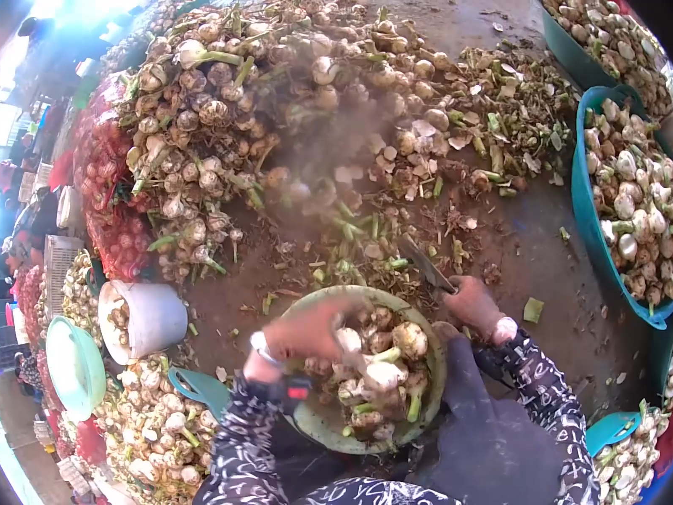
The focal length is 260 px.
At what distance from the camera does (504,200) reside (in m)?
0.47

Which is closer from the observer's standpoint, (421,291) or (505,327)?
(505,327)

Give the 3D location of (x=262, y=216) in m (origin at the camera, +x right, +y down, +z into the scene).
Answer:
(-0.188, -0.092, 0.638)

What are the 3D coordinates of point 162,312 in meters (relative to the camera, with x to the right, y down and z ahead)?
(-0.510, 0.167, 0.620)

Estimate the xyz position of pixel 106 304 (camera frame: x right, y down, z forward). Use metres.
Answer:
(-0.721, 0.150, 0.558)

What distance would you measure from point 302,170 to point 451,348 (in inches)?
19.86

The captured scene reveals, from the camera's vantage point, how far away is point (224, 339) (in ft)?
2.18

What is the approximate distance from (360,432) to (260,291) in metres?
0.41

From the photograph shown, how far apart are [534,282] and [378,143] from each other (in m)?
0.46

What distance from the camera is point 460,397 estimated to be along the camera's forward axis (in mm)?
243

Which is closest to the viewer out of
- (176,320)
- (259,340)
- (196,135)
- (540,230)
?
(259,340)

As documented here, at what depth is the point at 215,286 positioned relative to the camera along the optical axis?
0.69 meters

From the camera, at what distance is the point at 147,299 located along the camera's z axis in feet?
1.89

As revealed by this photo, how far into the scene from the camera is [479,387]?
0.22 m

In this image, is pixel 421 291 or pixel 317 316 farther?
pixel 421 291

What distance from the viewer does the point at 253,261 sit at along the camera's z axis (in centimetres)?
64.8

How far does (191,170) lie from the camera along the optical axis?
497mm

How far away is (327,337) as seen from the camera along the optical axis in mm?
307

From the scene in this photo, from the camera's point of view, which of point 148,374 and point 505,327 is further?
point 148,374

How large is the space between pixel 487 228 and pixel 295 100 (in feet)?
1.55

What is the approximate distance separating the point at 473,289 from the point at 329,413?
1.370 feet

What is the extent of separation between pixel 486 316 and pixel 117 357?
0.93 metres

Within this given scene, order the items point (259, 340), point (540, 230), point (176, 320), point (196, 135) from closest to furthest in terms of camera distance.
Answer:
point (259, 340) < point (540, 230) < point (196, 135) < point (176, 320)
